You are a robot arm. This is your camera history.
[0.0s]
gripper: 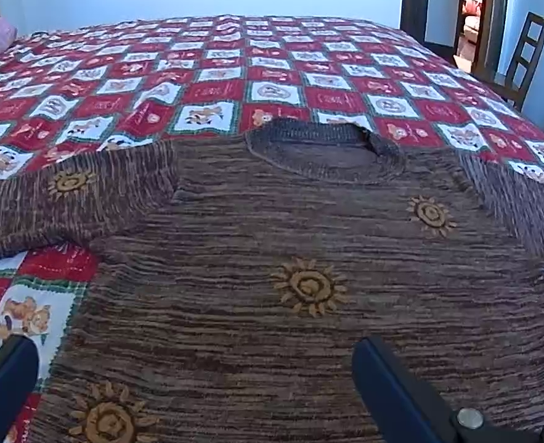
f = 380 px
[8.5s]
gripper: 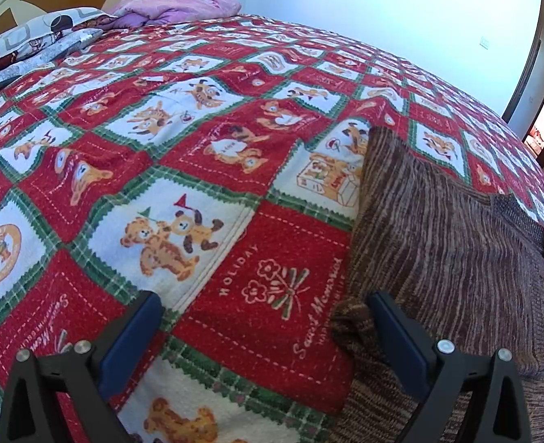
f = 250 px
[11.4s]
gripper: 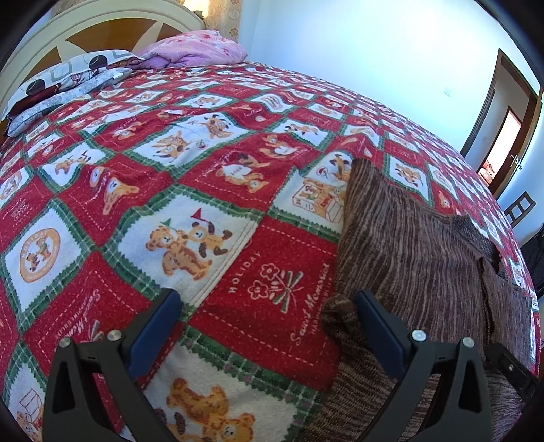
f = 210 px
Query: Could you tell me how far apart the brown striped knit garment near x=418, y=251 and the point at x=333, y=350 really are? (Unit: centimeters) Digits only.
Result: 11.6
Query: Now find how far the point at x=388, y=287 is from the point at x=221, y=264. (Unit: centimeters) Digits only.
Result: 11.0
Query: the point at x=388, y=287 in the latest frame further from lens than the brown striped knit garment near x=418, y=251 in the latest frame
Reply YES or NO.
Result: NO
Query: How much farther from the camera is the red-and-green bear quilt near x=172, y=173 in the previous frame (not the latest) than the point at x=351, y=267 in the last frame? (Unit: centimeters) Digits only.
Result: 3.2
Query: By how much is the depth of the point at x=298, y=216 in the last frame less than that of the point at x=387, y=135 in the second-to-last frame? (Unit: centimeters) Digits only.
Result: 3.6
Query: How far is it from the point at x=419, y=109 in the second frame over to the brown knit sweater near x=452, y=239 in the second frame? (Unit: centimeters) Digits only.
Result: 29.1
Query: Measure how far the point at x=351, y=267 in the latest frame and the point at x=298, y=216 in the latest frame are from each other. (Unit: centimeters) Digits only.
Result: 5.8
